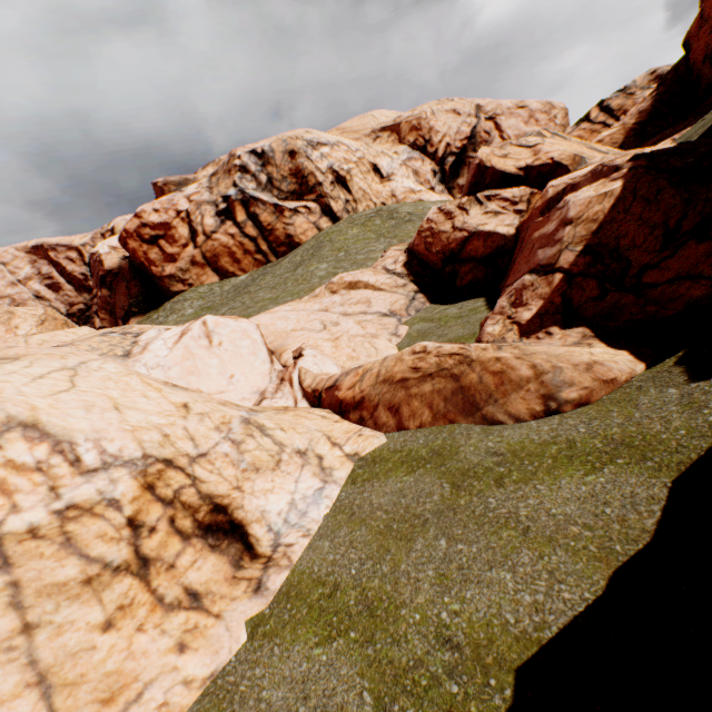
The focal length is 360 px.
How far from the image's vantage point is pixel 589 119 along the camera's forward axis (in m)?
54.2

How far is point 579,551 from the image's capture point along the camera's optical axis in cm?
416

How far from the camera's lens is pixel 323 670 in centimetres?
426

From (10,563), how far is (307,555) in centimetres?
388

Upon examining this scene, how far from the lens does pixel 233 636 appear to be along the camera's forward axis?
5086 mm

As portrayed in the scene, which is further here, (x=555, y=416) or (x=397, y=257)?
(x=397, y=257)

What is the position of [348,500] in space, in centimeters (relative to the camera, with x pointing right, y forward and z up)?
(-14, 696, -282)

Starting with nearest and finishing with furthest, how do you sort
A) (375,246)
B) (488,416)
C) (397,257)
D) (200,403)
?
(488,416)
(200,403)
(397,257)
(375,246)

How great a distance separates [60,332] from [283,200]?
1081 inches

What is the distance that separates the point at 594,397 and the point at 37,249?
266 ft

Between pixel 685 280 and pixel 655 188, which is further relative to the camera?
pixel 655 188

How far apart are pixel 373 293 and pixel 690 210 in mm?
12057

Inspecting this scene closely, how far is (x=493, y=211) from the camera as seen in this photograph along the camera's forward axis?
16.7 meters

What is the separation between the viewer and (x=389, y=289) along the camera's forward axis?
18.3m

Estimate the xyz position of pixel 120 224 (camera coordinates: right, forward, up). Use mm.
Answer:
(-37240, 56344, 20865)

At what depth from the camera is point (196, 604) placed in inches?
217

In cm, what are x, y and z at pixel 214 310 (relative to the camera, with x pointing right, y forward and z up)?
(-1249, 3134, 397)

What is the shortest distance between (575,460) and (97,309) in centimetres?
5920

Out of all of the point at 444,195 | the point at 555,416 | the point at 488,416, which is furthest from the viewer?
the point at 444,195

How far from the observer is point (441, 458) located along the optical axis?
6.82 m

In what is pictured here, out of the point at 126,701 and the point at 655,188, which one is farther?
the point at 655,188

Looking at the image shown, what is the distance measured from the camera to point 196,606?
5.48m

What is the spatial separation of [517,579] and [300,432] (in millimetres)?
5127
